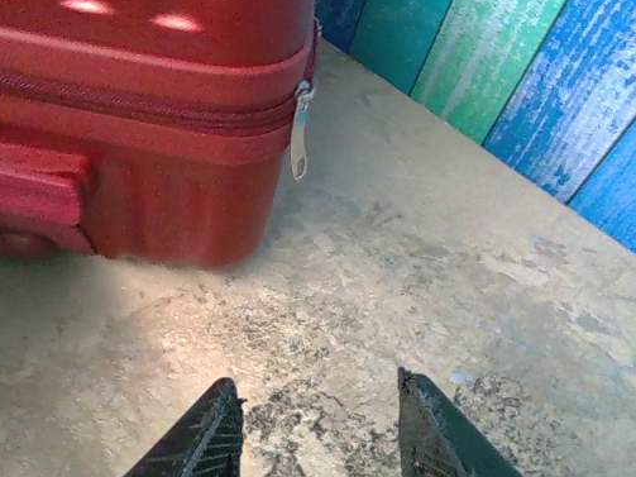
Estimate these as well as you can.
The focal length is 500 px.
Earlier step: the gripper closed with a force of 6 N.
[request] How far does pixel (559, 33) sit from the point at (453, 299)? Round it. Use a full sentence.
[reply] The point at (453, 299) and pixel (559, 33) sit about 24 cm from each other.
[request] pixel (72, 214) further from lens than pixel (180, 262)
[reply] no
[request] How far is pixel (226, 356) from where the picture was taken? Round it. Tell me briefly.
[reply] Measured from the camera, pixel (226, 356) is 27 cm away.
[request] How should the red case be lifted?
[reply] By its side handle
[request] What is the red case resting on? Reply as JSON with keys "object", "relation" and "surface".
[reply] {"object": "red case", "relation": "on", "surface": "speckled tan-grey ground"}
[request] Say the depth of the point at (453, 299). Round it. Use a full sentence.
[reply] The distance from the camera to the point at (453, 299) is 33 cm.
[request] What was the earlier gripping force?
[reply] 6 N
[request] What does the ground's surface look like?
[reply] It is rough and tan-grey with dark, blotchy speckles.
